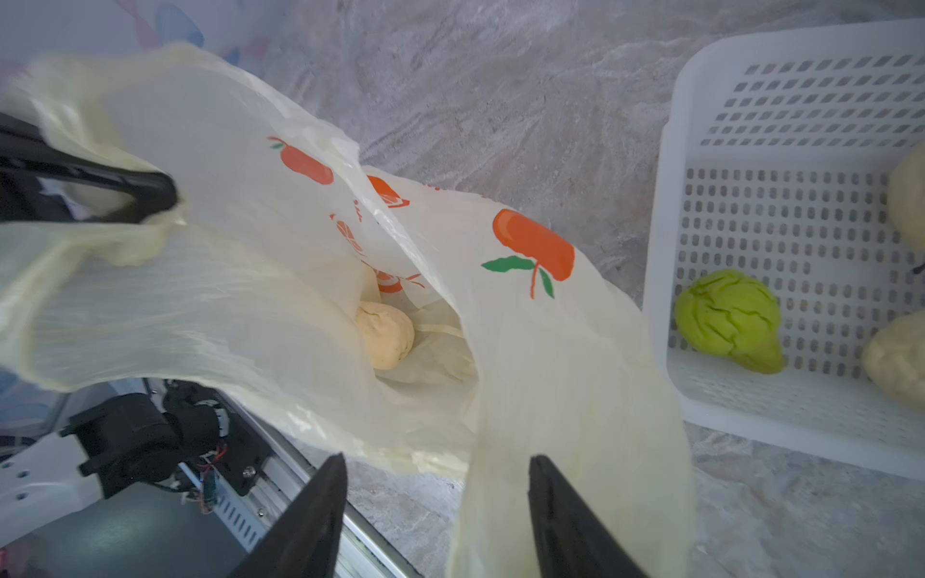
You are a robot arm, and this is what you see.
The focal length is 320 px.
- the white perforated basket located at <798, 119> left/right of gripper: right
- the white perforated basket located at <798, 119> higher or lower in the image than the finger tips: higher
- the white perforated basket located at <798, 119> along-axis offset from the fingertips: 24 cm
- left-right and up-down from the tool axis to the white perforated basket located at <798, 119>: 30 cm to the right and 9 cm up
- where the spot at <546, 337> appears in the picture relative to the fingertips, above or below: above
